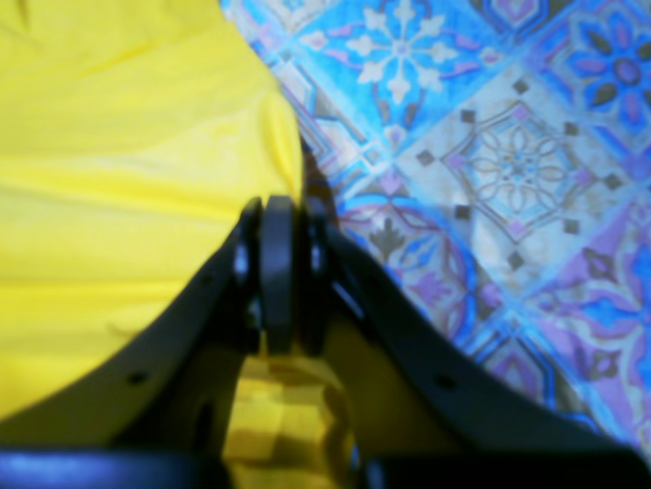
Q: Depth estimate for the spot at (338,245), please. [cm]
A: Approx. 9.4 cm
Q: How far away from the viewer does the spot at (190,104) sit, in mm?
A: Approx. 170 mm
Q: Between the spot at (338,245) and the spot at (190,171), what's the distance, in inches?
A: Approx. 3.7 in
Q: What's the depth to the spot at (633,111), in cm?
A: Approx. 22.1 cm
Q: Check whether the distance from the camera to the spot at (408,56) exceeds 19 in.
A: No
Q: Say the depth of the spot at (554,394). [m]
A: Approx. 0.183 m
